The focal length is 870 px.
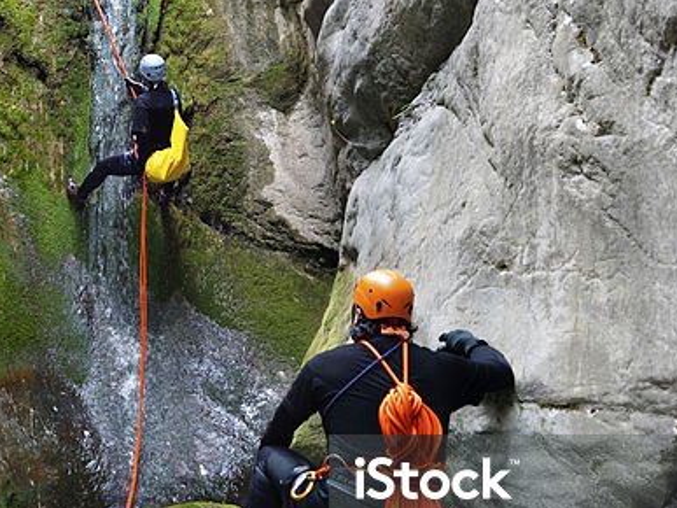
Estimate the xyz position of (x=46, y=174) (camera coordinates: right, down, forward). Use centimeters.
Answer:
(-285, -79, 818)

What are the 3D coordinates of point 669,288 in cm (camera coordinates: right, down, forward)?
(124, 14, 374)

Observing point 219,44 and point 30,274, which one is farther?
point 219,44

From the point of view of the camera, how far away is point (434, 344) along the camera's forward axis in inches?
191

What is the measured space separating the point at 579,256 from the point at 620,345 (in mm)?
495

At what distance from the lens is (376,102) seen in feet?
21.1

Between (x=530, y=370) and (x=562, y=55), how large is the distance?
61.3 inches

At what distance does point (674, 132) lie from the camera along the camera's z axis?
152 inches

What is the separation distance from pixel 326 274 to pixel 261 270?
1.87 ft

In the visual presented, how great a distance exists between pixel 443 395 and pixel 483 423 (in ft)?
1.53

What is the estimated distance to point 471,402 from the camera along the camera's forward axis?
4.22 m

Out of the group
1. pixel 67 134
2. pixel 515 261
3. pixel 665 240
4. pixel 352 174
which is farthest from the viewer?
pixel 67 134

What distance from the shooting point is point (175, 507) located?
5122mm

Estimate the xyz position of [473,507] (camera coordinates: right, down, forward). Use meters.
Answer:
(0.62, 1.23, 4.37)

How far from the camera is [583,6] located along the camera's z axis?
4518mm

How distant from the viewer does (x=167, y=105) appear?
747 cm

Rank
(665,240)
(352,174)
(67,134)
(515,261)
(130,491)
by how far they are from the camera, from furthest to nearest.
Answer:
(67,134) → (352,174) → (130,491) → (515,261) → (665,240)

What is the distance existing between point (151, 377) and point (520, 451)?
363cm

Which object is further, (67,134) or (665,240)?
(67,134)

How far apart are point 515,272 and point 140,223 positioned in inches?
168

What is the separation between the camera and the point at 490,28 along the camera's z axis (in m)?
5.19

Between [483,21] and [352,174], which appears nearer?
[483,21]

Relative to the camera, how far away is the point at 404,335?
400 centimetres
